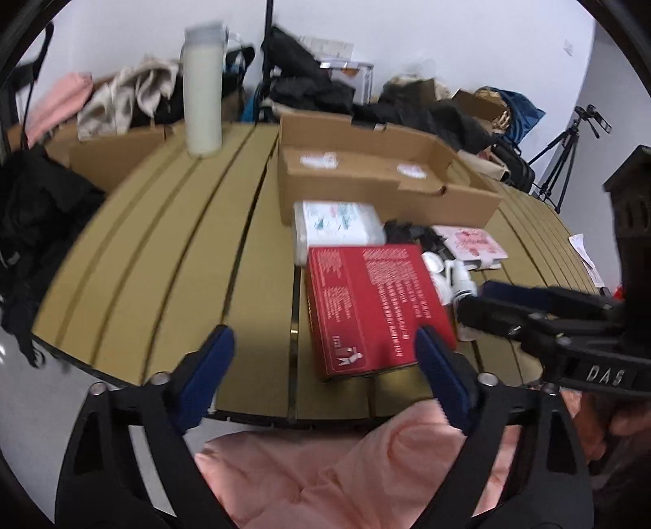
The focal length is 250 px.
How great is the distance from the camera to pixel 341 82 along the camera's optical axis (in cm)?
76.8

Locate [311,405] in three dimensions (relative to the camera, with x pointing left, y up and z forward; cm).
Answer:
(0.8, -10.5, 15.7)

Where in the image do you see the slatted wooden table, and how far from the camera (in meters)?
[162,252], 0.220 meters

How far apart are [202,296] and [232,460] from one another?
138 millimetres

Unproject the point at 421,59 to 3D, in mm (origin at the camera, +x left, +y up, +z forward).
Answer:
(-407, 824, 727)

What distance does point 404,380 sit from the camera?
7.05 inches

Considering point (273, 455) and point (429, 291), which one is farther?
point (429, 291)

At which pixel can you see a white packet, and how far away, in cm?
(337, 224), 22.6 cm

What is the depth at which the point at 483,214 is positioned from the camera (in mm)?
316

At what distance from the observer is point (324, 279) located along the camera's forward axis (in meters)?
0.18

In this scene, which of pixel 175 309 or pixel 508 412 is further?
pixel 175 309

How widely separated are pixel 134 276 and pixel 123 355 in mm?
84

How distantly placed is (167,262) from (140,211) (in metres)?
0.11

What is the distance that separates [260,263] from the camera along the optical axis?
23.5 cm

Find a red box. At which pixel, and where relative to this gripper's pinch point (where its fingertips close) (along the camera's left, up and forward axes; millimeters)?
(374, 309), offset (-38, -1, 45)

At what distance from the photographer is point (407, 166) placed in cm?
44.0

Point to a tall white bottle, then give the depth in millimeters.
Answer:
(202, 89), 276 millimeters

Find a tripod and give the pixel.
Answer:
(565, 162)

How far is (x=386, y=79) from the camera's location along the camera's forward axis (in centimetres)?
81.1

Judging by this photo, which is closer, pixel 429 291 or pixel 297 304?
pixel 429 291

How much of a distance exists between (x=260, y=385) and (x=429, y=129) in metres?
0.64

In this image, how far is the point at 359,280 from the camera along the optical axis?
188 mm
